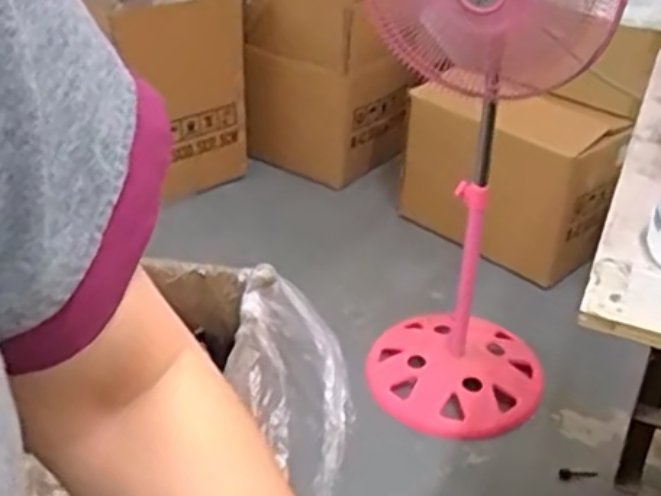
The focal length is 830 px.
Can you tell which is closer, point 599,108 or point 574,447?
point 574,447

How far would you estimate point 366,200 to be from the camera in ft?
6.294

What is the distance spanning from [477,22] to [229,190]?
1.042 meters

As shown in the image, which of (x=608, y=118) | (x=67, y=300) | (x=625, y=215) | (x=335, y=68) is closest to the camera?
(x=67, y=300)

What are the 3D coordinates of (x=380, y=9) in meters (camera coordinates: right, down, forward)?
(0.066, -0.314, 1.089)

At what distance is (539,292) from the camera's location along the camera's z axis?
163.4cm

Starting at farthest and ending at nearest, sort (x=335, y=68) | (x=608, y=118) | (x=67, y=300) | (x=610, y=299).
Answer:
1. (x=335, y=68)
2. (x=608, y=118)
3. (x=610, y=299)
4. (x=67, y=300)

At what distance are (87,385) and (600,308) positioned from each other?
285mm

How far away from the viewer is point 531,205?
5.345 feet

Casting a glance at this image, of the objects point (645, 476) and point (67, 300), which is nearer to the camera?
point (67, 300)

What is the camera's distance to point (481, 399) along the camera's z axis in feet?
4.484

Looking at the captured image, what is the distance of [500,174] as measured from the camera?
1636 mm

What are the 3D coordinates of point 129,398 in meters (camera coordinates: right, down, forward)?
(-0.072, 0.054, 0.312)

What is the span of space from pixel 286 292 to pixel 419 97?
2.851ft

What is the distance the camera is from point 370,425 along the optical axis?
1.349m

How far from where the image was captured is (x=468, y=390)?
4.517ft

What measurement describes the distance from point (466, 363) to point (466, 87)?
53.3 cm

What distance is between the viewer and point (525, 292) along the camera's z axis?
165.3cm

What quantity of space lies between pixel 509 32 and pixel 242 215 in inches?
38.89

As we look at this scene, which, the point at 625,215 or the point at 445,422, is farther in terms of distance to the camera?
the point at 445,422

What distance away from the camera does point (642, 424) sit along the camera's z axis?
1.170m

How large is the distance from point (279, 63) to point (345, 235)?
1.371ft

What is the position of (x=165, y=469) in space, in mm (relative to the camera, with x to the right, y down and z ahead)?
(-60, 82, 320)
